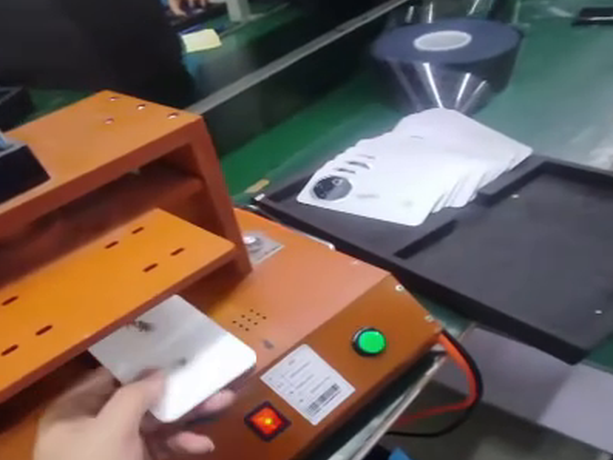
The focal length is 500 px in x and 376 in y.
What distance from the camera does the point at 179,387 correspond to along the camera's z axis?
264 millimetres

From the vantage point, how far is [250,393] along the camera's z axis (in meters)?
0.34

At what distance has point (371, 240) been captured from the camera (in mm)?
573

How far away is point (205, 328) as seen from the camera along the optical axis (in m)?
0.30

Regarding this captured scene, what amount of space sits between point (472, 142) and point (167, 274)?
1.854 ft

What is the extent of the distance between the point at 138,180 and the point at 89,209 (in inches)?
1.95

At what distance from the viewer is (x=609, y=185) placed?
656 millimetres

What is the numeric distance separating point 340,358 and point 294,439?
90 mm

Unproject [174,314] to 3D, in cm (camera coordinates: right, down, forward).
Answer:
(-8.7, 7.3, 30.8)

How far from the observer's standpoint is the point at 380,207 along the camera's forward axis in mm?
653

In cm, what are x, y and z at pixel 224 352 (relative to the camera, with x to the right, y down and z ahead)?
(-5.0, 9.8, 28.5)

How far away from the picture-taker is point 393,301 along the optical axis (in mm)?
427

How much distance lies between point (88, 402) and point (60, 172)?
17.3 centimetres

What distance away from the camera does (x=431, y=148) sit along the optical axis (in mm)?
719

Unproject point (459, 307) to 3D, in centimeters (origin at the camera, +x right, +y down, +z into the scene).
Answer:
(14.6, 10.2, 50.1)

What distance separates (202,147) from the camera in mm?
327
